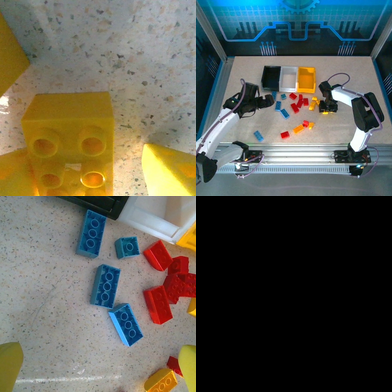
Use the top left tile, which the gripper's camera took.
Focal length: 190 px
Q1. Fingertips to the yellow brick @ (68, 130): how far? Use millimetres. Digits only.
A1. 36

